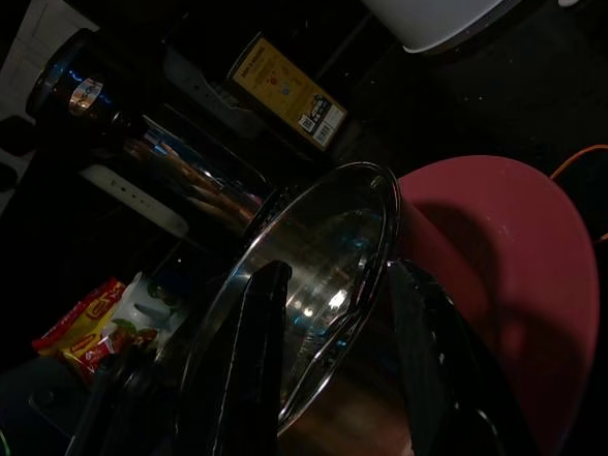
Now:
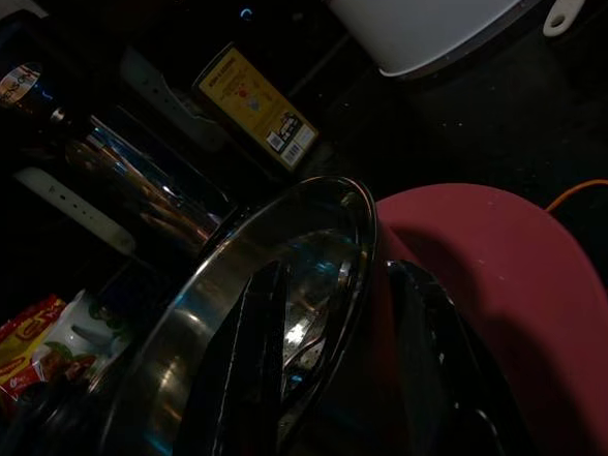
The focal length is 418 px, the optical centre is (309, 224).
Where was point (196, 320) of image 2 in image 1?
hidden
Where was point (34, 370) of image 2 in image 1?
[105, 344]
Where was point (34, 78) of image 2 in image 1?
[98, 88]
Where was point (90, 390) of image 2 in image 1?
[155, 360]
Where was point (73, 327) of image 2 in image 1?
[136, 305]
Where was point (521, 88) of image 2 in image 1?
[536, 60]
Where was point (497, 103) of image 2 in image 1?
[514, 76]
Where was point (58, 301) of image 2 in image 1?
[118, 283]
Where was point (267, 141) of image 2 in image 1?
[299, 123]
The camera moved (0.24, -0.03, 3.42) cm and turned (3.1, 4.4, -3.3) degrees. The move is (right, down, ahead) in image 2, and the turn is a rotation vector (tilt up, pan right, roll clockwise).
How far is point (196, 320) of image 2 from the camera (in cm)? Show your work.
Match in image 1: hidden, so can't triangulate
Depth: about 19.8 cm
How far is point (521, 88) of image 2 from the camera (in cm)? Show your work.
Match in image 1: (536, 60)
Lens distortion: small
Without the rotation = (536, 60) rotated by (-3.1, -4.4, 3.3) degrees = (500, 103)
Shift in x = 500 - 521 = -21 px
Pixels from centre = 500 - 309 = 191 px
Depth = (focal length * move right - pixels from centre * move ahead) / shift = (418 * 0.24 - 191 * 3.42) / (-21) = (100.32 - 653.22) / (-21) = -552.9 / (-21) = 26.3 cm
